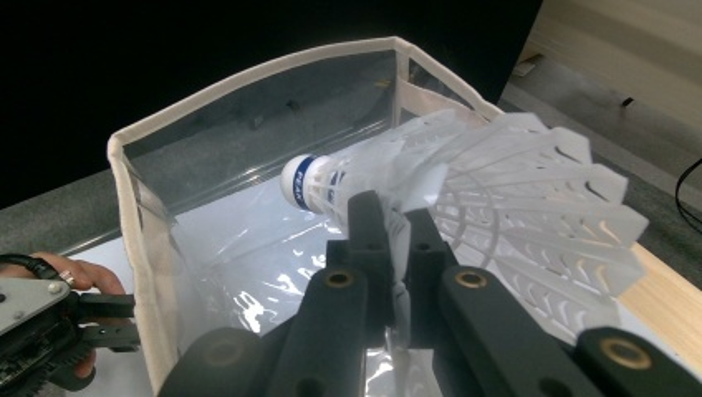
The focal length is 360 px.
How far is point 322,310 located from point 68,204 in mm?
1648

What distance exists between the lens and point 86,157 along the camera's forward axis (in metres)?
1.19

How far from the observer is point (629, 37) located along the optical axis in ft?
3.98

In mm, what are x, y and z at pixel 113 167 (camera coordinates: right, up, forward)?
(-140, 18, 211)

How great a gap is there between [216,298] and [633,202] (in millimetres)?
1523

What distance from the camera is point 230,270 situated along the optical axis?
39.4cm

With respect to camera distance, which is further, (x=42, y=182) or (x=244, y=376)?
(x=42, y=182)

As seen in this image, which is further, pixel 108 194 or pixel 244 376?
pixel 108 194

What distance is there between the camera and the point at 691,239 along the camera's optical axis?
47.89 inches

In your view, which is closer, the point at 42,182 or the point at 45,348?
the point at 45,348

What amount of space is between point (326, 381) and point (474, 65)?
1340mm

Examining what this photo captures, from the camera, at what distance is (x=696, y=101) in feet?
3.80

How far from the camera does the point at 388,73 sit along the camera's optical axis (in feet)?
1.03

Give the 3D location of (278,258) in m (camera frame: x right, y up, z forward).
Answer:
(-0.080, -0.069, 0.403)

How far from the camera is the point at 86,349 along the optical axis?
24.0cm

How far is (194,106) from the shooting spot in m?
0.24

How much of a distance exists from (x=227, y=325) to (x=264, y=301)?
0.134 feet

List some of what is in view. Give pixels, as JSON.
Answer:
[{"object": "white plastic shuttlecock", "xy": [495, 191]}]
